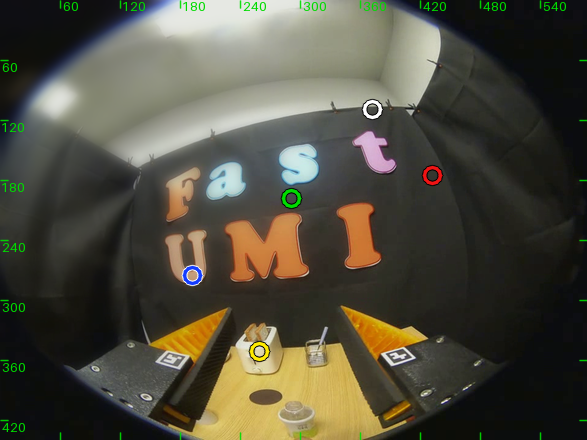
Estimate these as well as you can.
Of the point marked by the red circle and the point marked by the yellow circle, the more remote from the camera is the point marked by the red circle.
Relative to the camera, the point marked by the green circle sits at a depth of 32 inches.
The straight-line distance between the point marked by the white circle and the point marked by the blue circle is 54 inches.
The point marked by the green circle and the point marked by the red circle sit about 26 inches from each other.
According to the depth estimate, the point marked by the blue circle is 32 inches from the camera.
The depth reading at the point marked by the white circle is 36 inches.
